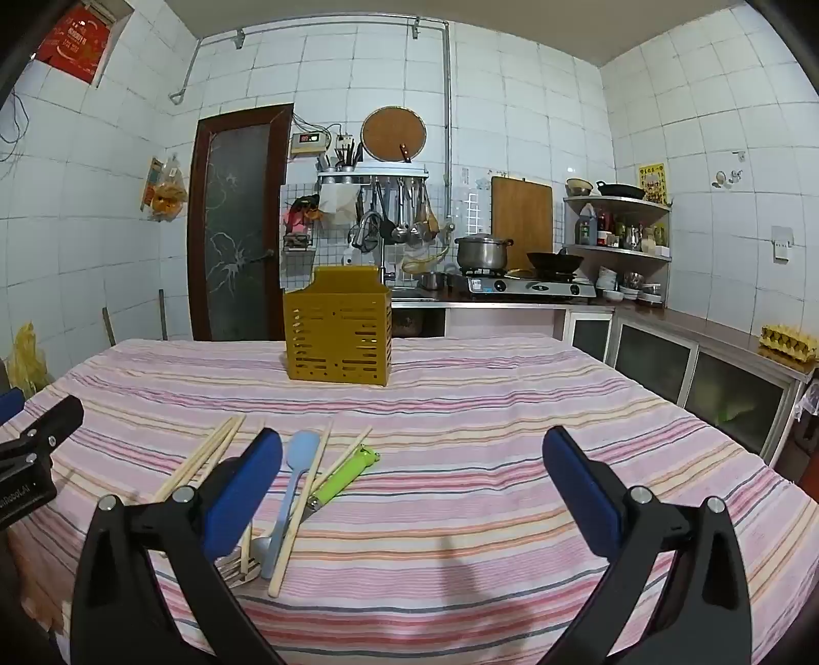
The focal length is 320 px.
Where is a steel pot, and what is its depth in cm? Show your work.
Pixel: (481, 251)
Edges: (457, 252), (506, 252)
Size in the image = 506 - 457 = 49 px
Real size ≈ 23.1 cm
Depth = focal length · real size / size in the image = 320 · 23.1 / 49 = 150.9 cm
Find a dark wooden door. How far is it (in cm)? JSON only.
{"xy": [233, 225], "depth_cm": 155.9}
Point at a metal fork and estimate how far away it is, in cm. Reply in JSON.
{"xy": [237, 568], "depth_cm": 13.4}
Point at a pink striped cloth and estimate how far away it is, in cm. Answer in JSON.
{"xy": [487, 460], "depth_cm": 26.9}
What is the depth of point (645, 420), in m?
0.293
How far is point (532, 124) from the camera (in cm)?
163.3
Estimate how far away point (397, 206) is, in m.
1.594
